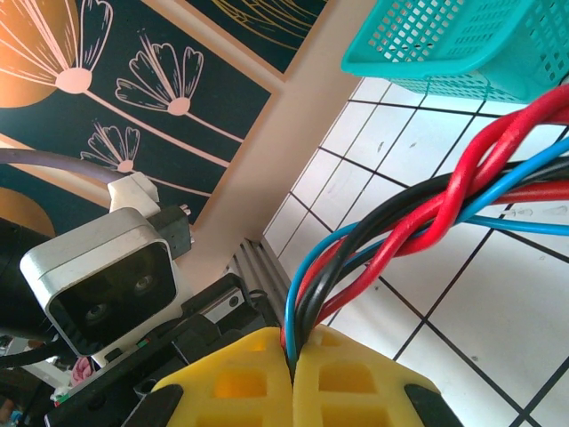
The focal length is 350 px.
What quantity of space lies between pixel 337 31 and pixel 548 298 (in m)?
0.61

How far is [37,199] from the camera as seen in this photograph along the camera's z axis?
623 millimetres

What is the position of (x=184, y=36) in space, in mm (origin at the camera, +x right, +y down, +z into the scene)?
(-174, -314, 607)

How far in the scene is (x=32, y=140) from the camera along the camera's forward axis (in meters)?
0.59

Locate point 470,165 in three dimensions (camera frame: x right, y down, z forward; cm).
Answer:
(3.8, -1.1, 7.1)

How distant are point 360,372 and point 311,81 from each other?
0.69 meters

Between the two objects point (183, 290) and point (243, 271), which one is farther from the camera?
point (243, 271)

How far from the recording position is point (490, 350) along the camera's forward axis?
10.03 inches

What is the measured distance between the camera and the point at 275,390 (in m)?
0.06

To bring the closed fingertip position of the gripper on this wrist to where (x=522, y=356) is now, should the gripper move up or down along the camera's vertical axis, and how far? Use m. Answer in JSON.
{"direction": "down", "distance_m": 0.060}

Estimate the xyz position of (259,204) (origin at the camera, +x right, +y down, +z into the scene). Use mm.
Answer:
(-53, -28, 744)

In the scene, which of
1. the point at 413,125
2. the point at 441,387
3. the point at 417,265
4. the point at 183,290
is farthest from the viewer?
the point at 413,125

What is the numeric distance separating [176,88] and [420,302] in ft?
1.77

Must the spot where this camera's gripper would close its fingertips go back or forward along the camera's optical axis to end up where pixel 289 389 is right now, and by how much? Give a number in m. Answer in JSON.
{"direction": "back", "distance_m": 0.030}

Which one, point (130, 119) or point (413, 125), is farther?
point (130, 119)

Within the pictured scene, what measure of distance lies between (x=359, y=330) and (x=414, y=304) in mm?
71

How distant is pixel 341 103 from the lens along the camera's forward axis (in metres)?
0.69

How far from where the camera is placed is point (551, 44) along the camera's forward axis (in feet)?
0.89

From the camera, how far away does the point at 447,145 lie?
1.259ft

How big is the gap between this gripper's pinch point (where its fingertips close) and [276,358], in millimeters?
21

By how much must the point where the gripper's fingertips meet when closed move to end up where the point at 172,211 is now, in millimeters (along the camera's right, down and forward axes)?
(-47, -37, 48)

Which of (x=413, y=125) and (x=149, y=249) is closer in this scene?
(x=149, y=249)

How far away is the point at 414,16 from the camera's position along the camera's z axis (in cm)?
45.3

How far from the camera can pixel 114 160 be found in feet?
2.09

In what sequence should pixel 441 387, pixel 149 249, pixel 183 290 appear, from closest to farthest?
1. pixel 149 249
2. pixel 183 290
3. pixel 441 387

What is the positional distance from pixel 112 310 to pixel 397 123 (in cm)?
44.7

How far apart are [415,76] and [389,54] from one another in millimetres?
182
